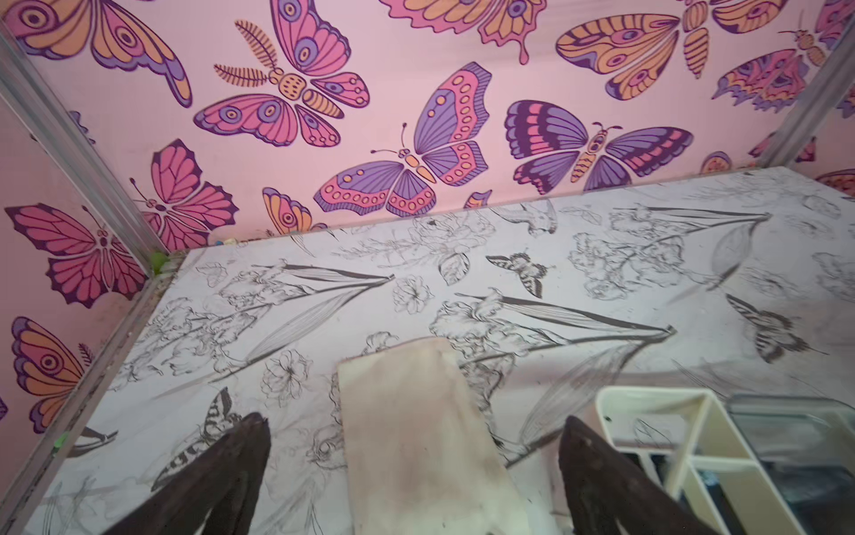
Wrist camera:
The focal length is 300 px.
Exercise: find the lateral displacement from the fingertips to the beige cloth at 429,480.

Right: 13 mm.

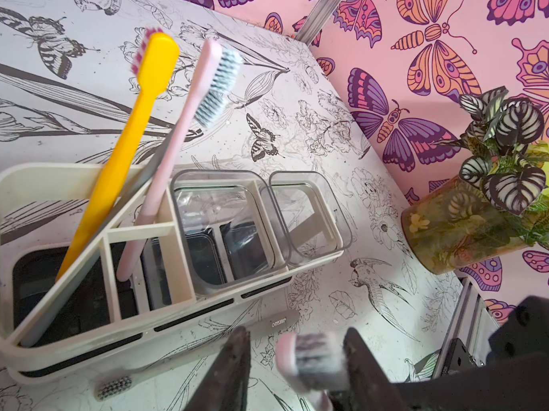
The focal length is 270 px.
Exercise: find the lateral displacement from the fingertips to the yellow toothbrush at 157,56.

Left: 60 mm.

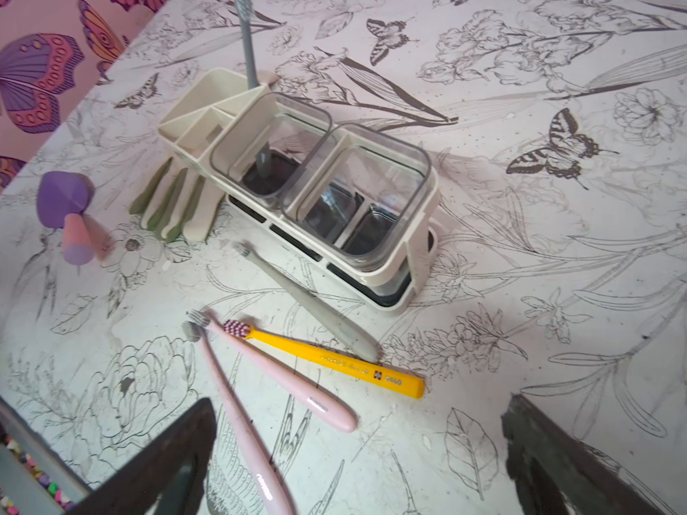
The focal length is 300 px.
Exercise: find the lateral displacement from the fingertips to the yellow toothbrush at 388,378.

Right: 21 mm.

